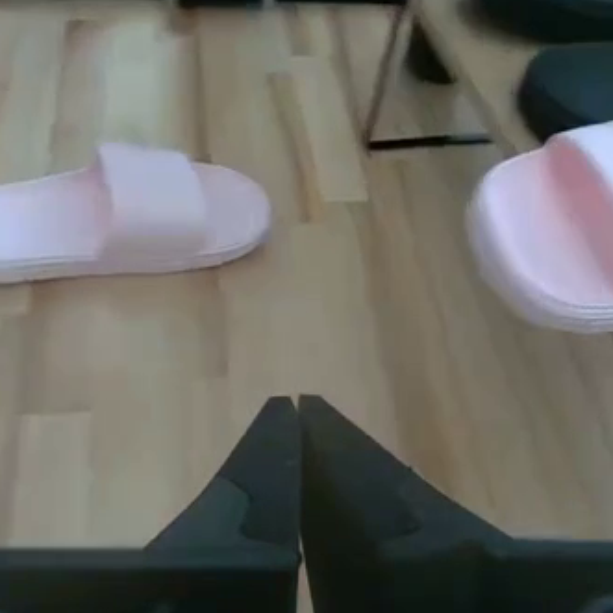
Does the strap seen at (149, 176) have a width larger than 3cm?
(A) Yes
(B) No
(A) Yes
In which horizontal direction must the pink slide seen at (149, 213) be translated to be centred in the frame?
(A) left
(B) right
(B) right
